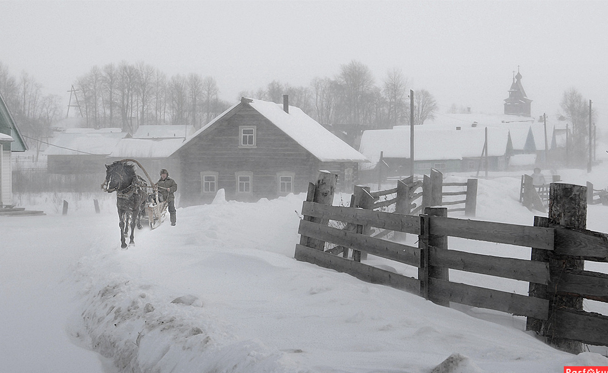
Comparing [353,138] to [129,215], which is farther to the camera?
[353,138]

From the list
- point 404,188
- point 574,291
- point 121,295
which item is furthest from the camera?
point 404,188

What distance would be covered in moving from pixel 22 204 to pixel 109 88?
4469cm

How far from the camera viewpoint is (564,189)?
535 cm

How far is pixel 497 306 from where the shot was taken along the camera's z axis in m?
5.71

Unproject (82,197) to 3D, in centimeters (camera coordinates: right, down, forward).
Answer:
(-1412, 68, 3272)

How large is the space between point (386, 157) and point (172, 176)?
2353 centimetres

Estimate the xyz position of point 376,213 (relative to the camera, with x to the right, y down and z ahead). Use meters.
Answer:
(1.03, 0.39, 7.35)

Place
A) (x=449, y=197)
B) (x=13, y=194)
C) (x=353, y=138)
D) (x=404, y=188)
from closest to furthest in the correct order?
1. (x=404, y=188)
2. (x=449, y=197)
3. (x=13, y=194)
4. (x=353, y=138)

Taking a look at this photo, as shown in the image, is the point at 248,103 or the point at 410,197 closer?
the point at 410,197

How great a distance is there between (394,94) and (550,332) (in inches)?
2801

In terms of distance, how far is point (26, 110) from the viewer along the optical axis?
7745cm

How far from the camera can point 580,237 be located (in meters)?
5.11

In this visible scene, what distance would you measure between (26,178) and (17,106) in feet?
132

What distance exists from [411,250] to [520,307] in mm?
1502

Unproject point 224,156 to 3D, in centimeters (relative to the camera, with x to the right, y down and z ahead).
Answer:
(-435, -164, 2814)

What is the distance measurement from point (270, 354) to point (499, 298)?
9.75 feet

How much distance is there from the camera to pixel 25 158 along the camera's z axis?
6590 centimetres

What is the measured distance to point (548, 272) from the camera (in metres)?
5.31

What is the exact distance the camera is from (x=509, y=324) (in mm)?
5970

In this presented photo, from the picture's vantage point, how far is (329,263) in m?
7.93

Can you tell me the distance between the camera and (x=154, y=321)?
16.9 ft

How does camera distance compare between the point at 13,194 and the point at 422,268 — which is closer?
the point at 422,268
